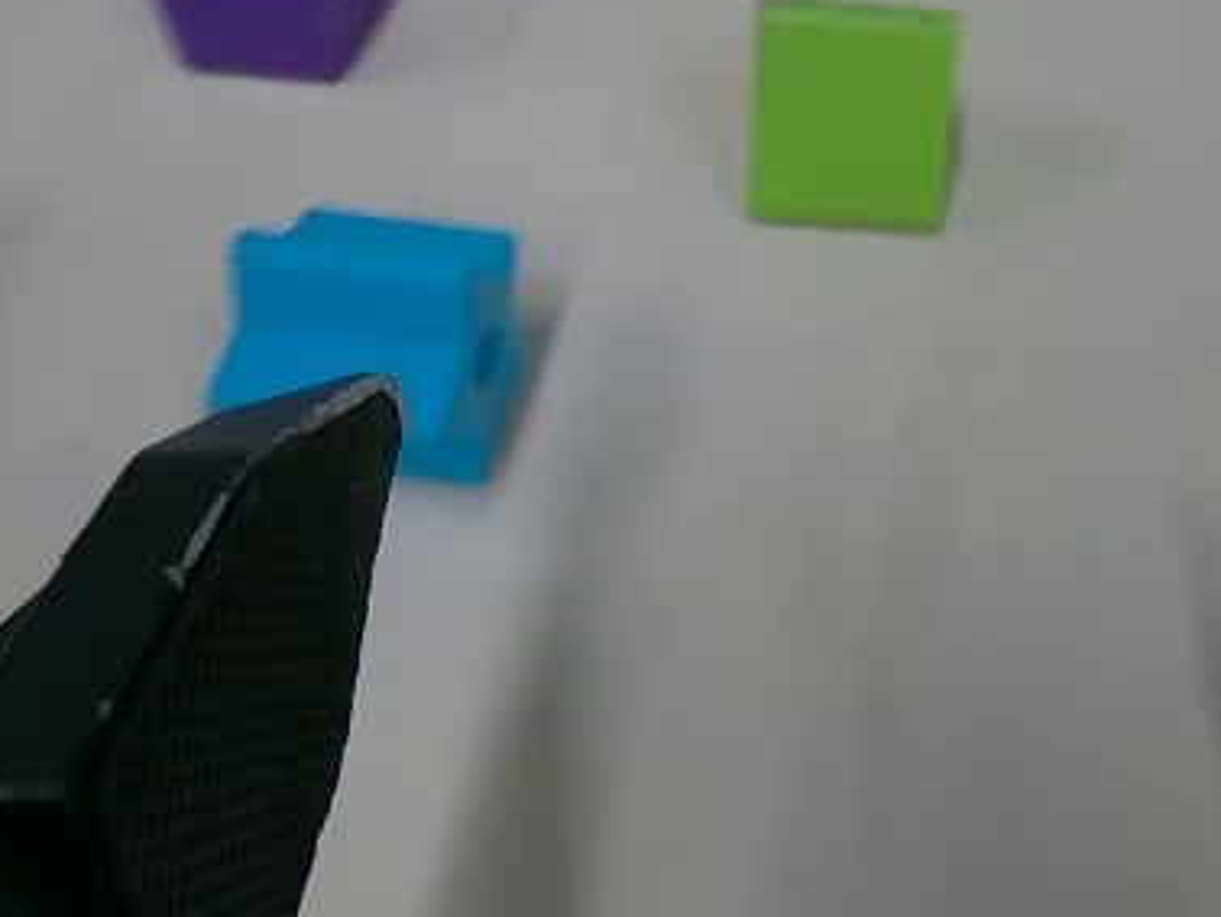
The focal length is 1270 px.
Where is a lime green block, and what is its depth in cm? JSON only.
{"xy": [853, 79], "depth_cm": 18.0}
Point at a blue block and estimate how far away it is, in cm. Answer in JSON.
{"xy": [341, 296], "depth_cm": 14.9}
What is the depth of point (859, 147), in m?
0.18
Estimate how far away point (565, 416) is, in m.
0.17
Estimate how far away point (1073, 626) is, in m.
0.14
